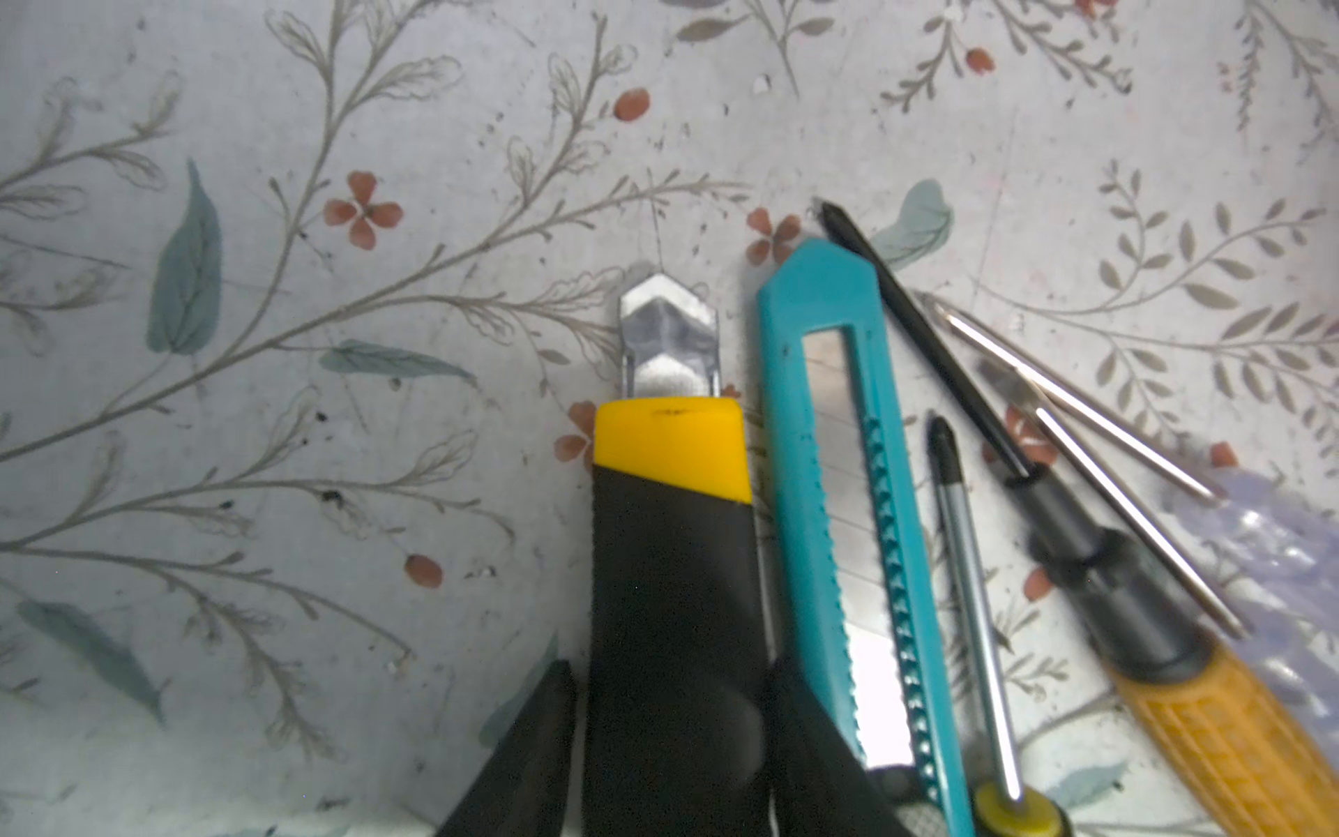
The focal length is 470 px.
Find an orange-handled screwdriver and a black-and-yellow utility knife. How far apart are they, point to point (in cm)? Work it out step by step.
Orange-handled screwdriver: pixel (1218, 724), depth ≈ 8.6 cm
Black-and-yellow utility knife: pixel (670, 543), depth ≈ 8.4 cm
Offset across the image ≈ 10.5 cm
Depth offset = 8.6 - 8.4 = 0.2 cm
Straight-line distance = sqrt(offset across the image^2 + depth offset^2) = sqrt(10.5^2 + 0.2^2) = 10.5 cm
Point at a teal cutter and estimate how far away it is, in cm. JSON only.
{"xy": [833, 434], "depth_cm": 9.9}
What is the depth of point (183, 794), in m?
0.094
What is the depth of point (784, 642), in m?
0.100
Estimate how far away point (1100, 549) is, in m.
0.091
